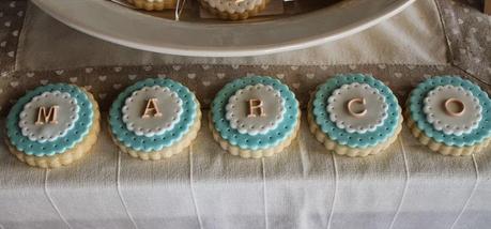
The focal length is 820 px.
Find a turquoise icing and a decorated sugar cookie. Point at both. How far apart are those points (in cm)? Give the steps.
Turquoise icing: pixel (343, 133), depth ≈ 55.9 cm
Decorated sugar cookie: pixel (354, 115), depth ≈ 56.5 cm
Offset across the image ≈ 1.5 cm
Depth offset = 56.5 − 55.9 = 0.6 cm
Distance = √(offset across the image² + depth offset²) = √(1.5² + 0.6²) = 1.6 cm
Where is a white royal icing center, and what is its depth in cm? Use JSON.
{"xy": [152, 110], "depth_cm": 56.9}
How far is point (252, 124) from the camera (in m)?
0.562
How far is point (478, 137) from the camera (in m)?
0.558
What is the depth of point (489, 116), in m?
0.569
